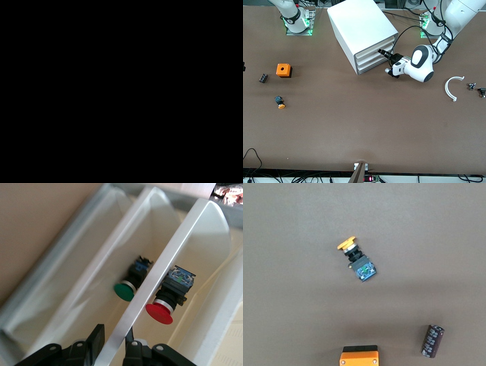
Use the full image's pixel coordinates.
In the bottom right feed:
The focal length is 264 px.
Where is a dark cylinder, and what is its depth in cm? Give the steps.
Location: (433, 341)
Opposite edges: (426, 356), (437, 325)
Size in pixels = √((437 − 426)² + (356 − 325)²) = 33 px
Real size ≈ 6.8 cm
Depth = focal length × real size ÷ size in pixels = 264 × 6.8 ÷ 33 = 54.4 cm
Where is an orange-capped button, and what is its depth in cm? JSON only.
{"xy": [356, 260], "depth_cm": 48.4}
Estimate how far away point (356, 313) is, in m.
0.53
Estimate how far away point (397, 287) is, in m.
0.52
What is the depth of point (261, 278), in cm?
50.5
